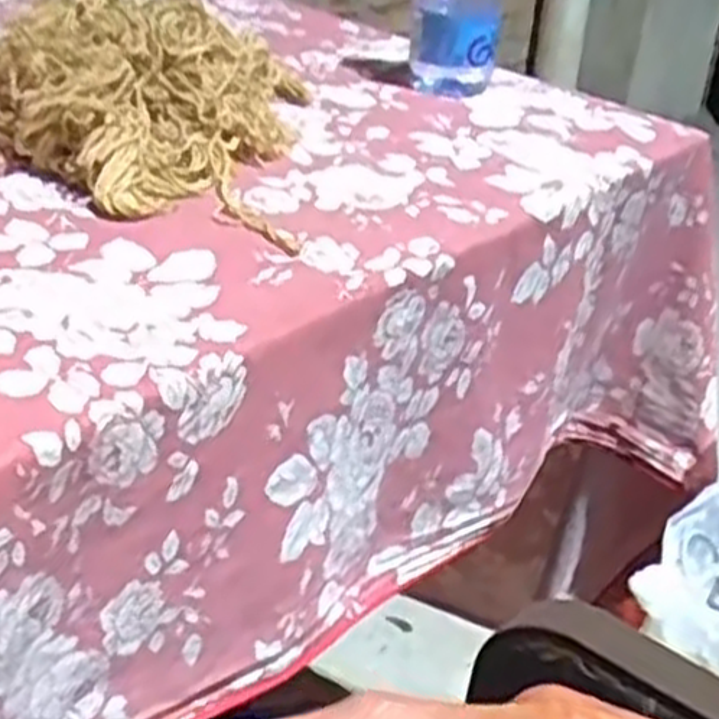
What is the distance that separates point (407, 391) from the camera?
59.3 cm

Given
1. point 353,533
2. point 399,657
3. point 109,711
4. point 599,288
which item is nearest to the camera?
point 109,711

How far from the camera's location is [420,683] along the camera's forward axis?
138.4 centimetres

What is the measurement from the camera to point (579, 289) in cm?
69.5

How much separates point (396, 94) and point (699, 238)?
0.823 feet

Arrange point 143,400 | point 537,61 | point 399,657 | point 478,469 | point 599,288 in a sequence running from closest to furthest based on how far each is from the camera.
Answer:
point 143,400, point 478,469, point 599,288, point 399,657, point 537,61

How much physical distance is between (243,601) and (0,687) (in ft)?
0.428

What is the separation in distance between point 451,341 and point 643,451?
320mm

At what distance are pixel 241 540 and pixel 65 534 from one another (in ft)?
0.329

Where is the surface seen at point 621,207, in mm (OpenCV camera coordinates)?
(176, -102, 711)

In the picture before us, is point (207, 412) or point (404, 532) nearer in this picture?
point (207, 412)

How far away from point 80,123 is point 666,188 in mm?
410

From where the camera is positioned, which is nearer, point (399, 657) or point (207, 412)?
point (207, 412)

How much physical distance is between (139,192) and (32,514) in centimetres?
22.8

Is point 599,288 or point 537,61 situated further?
point 537,61

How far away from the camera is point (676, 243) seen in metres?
0.793

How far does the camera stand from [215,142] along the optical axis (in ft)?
2.062

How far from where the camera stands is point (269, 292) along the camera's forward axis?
522 millimetres

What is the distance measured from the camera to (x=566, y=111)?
2.573 ft

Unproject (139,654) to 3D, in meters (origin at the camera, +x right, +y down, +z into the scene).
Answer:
(-0.106, 0.142, 0.509)

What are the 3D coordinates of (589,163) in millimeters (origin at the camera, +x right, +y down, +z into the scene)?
(151, -128, 697)

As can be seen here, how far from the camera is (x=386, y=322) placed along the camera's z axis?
54.8 centimetres

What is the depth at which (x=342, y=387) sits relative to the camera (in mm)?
540
